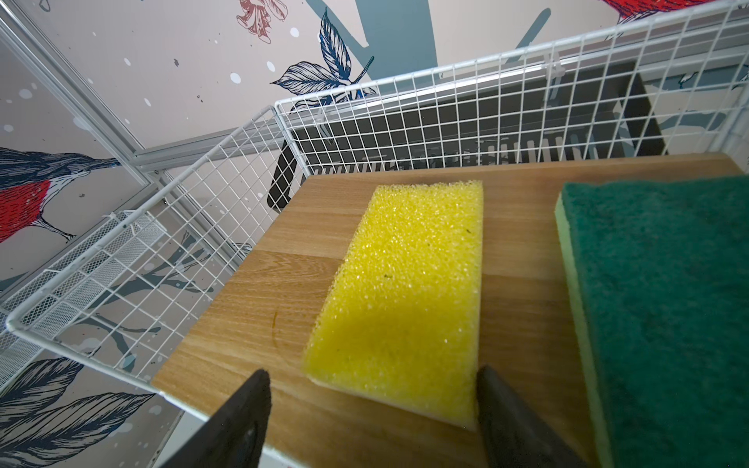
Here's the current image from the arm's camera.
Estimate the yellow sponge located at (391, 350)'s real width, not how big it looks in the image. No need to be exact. approximately 7 centimetres
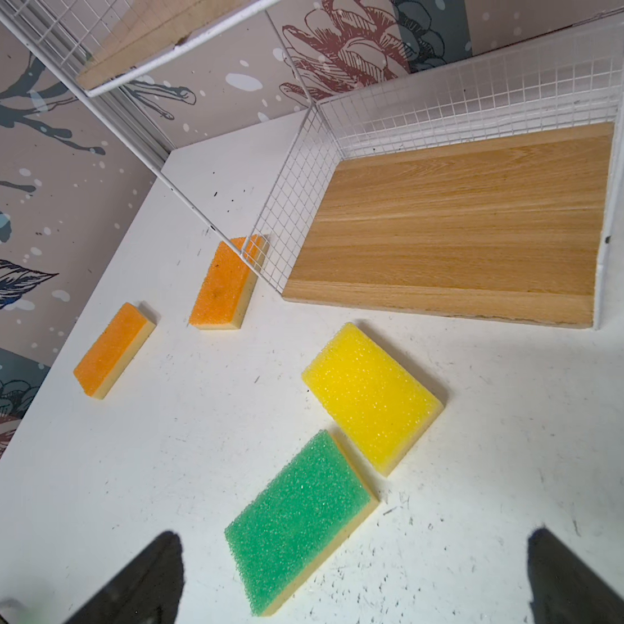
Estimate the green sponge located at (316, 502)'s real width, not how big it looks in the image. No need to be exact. approximately 7 centimetres
